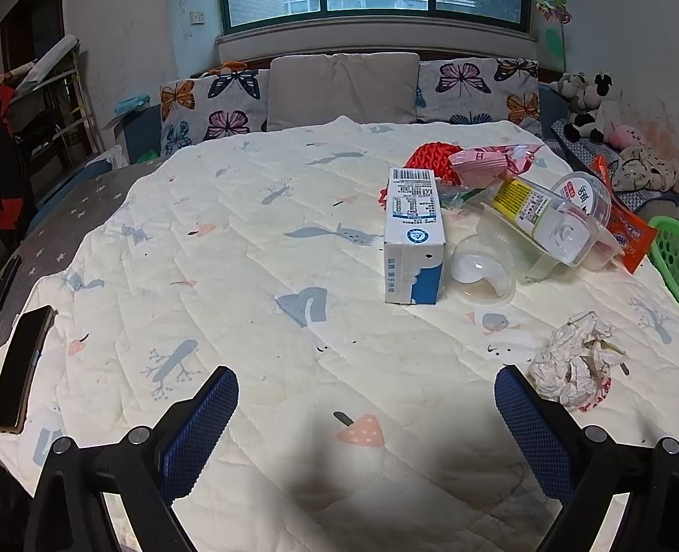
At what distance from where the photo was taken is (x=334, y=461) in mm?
161

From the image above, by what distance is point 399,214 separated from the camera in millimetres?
224

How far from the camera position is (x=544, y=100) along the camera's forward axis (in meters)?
1.034

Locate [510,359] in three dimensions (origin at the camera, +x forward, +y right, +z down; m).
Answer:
(0.194, 0.120, 0.059)

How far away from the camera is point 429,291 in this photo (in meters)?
0.230

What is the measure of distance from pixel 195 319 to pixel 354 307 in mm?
136

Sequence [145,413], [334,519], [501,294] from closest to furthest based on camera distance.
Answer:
[334,519] < [145,413] < [501,294]

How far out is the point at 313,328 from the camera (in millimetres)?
235

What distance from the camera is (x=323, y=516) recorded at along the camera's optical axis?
13.7cm

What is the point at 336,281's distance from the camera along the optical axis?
10.57 inches

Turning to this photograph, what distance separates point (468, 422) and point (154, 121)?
164.9 centimetres

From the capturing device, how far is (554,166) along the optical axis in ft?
1.384

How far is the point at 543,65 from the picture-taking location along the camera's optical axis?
1.341 metres

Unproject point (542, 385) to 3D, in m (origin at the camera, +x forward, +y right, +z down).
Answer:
(0.154, 0.121, 0.066)

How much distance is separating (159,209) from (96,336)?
9.18 inches

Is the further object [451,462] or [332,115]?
[332,115]

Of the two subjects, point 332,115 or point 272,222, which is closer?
point 272,222

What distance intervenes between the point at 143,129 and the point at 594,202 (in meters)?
1.716

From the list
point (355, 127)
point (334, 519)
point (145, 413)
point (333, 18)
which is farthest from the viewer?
point (333, 18)

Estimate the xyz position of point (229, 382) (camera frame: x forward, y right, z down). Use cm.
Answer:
(10.5, -4.0, 3.8)

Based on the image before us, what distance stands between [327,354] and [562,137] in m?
1.456

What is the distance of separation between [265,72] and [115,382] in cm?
124.4
